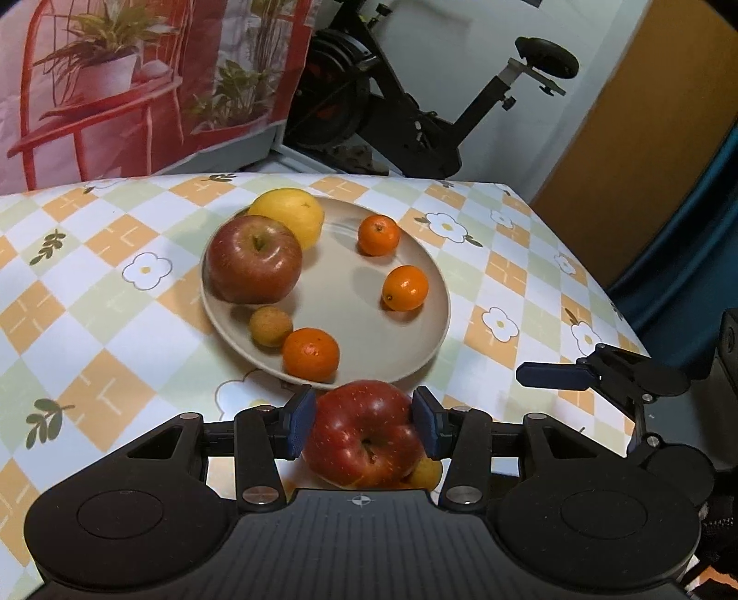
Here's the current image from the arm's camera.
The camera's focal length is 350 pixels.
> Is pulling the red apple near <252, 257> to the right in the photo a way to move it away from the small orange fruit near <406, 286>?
No.
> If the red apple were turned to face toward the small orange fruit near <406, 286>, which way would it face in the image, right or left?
Right.
